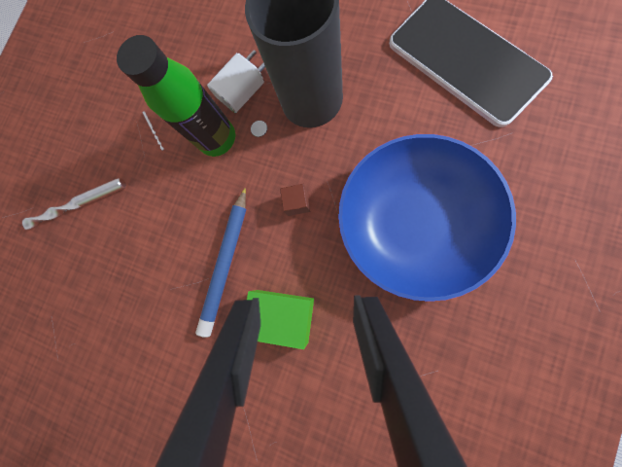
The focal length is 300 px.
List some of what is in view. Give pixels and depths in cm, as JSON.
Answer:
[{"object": "plug", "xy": [237, 82], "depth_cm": 30.0}, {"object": "marker", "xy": [222, 267], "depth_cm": 28.6}, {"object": "cube", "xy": [294, 199], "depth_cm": 27.6}, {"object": "coin", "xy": [259, 128], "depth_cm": 31.4}, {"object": "bowl", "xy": [427, 217], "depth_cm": 27.6}, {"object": "block", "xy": [284, 318], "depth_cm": 25.8}]

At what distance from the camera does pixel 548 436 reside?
0.243 m

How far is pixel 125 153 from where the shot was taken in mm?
333

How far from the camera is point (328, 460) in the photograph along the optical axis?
26.2cm

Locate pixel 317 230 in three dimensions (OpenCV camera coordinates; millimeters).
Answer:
(6, -3, 292)

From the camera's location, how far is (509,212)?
0.239 m

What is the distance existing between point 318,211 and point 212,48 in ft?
0.751

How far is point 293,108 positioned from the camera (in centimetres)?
27.7

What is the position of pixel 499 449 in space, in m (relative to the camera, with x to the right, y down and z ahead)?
(0.157, 0.179, 0.246)

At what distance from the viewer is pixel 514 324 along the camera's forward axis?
258mm

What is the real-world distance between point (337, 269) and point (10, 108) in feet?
1.462

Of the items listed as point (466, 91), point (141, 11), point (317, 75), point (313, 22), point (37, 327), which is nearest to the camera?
point (317, 75)

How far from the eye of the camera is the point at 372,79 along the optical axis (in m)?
0.307

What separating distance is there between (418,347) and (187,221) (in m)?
0.259

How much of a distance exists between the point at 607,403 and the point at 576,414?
0.026 m

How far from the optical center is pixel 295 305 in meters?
0.258

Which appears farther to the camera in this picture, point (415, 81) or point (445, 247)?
point (415, 81)

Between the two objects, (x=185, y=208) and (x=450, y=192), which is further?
(x=185, y=208)
